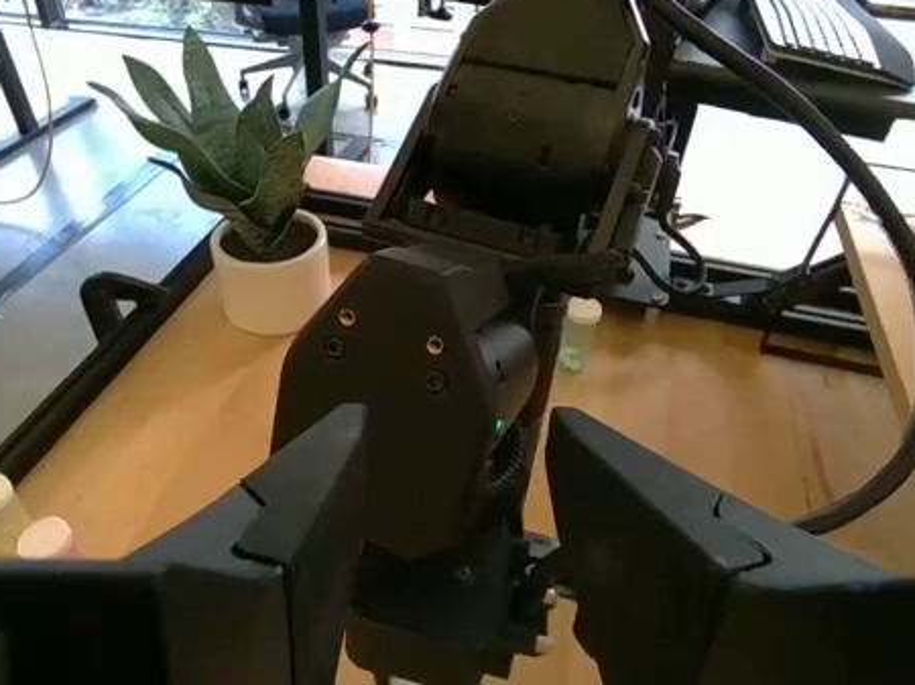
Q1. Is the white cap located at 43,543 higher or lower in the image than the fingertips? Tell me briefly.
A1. In the image, the white cap located at 43,543 appears lower than the fingertips.

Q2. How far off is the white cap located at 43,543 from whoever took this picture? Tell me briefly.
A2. Its depth is about 35.8 cm.

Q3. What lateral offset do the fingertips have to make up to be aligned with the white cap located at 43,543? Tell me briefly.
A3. 20.7 cm left, roughly.

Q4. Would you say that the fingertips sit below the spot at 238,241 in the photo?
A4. Yes.

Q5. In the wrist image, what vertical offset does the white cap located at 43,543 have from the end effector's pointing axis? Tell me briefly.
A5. Jog 18.0 cm down.

